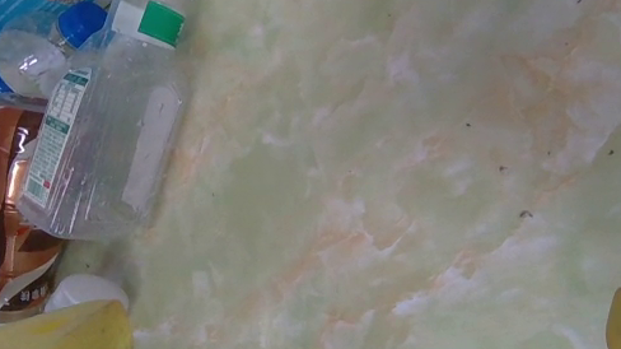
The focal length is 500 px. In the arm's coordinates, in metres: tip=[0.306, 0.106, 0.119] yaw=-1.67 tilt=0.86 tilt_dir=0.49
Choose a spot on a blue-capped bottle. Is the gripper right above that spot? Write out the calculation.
Blue-capped bottle: pixel (26, 60)
Spot straight below the gripper: (528, 283)
Offset right in the image ≈ -0.300 m
Offset up in the image ≈ 0.140 m
Image right, in the arm's axes = (cos(yaw), sin(yaw)) = (cos(-1.67), sin(-1.67)) = (-0.099, -0.995)
Image up, in the arm's axes = (-sin(yaw), cos(yaw)) = (0.995, -0.099)
Move = offset right · image right + offset up · image up = -0.300 · (-0.099, -0.995) + 0.140 · (0.995, -0.099) = (0.169, 0.285) m
New position = tip + move = (0.306, 0.106) + (0.169, 0.285) = (0.475, 0.391) m
Distance to move = √(0.169² + 0.285²) = 0.331 m
Lined up (within 0.02 m)? 0.331 ≥ 0.02, so no
